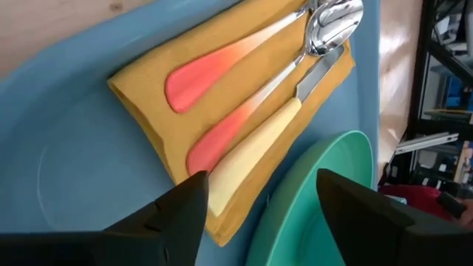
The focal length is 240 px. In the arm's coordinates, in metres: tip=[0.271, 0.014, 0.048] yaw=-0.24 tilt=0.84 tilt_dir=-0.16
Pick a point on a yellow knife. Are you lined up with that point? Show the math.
Yellow knife: at (255, 148)
Where the gripper would land if it went straight down: (201, 155)
Offset right in the image ~ 0.043 m
Offset up in the image ~ -0.006 m, after correcting for the viewing angle (in raw pixels, the point is above the landing spot)
Image right, in the arm's axes = (cos(yaw), sin(yaw)) = (cos(-0.24), sin(-0.24)) = (0.971, -0.238)
Image up, in the arm's axes = (-sin(yaw), cos(yaw)) = (0.238, 0.971)
Move = offset right * image right + offset up * image up = 0.043 * (0.971, -0.238) + (-0.006) * (0.238, 0.971) = (0.040, -0.016) m
Goal = tip + move = (0.271, 0.014) + (0.040, -0.016) = (0.311, -0.002) m
Distance to move = sqrt(0.040**2 + (-0.016)**2) = 0.043 m
Lined up (within 0.02 m)? 0.043 >= 0.02, so no
